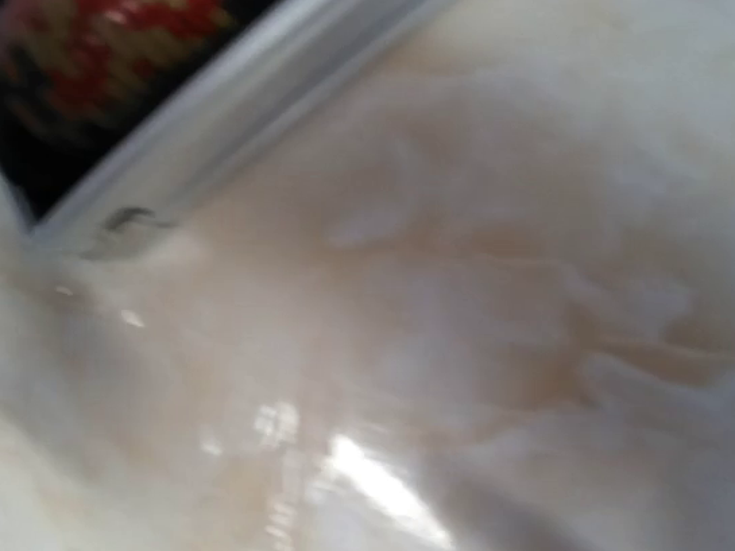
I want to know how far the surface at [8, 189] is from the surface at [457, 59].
9.7 cm.

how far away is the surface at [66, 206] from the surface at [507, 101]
8.7 cm.

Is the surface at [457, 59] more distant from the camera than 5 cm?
Yes.

